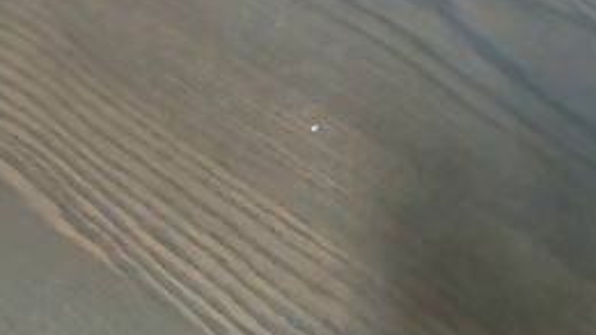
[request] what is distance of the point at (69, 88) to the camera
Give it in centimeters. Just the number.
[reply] 44.3
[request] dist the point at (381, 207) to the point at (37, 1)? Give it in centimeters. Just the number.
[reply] 25.0
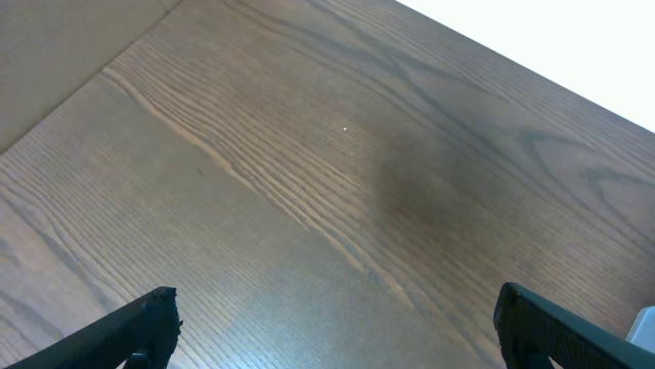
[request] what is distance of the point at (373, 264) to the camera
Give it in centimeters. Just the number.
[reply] 36.6
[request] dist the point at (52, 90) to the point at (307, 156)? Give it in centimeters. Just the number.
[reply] 37.0
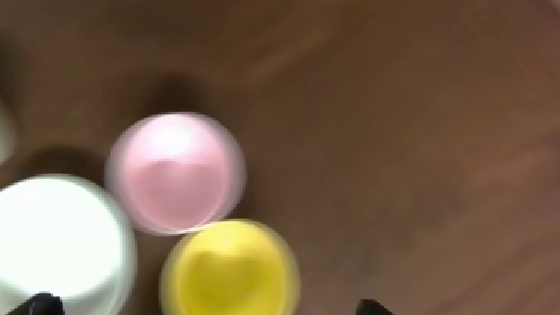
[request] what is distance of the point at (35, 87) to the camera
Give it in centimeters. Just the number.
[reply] 38.2
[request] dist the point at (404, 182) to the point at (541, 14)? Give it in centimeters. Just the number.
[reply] 19.9
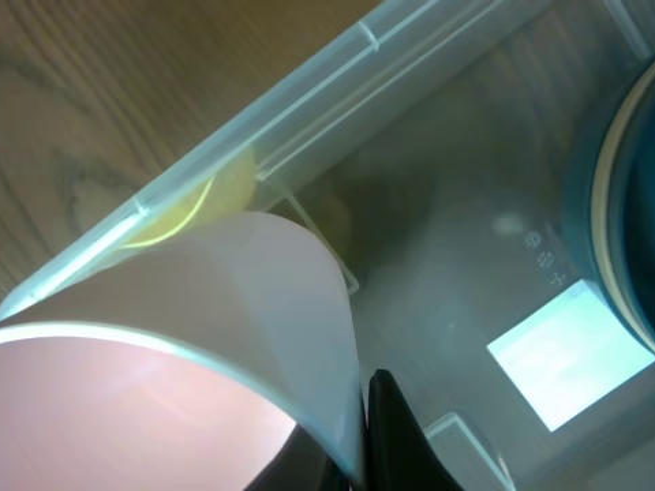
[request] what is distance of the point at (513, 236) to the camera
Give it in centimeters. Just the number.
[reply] 25.6
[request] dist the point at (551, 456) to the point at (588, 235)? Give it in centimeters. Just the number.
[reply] 17.1
